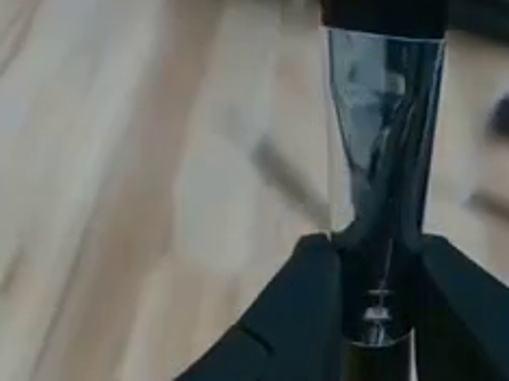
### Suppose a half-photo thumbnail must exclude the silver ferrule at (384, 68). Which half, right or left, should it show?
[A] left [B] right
A

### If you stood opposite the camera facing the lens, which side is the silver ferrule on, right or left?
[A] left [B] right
A

